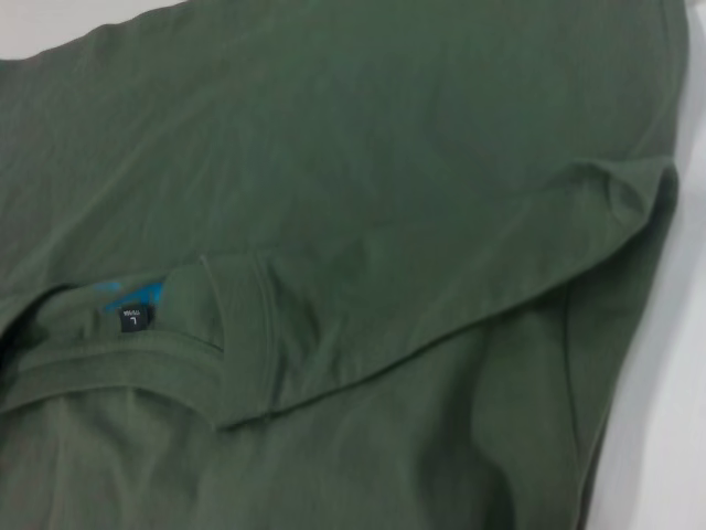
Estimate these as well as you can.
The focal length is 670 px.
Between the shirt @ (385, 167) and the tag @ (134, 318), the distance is 15.5 cm.
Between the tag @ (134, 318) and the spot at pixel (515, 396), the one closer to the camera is the spot at pixel (515, 396).
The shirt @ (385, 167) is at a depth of 33.8 cm.
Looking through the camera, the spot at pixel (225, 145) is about 39.9 cm away.
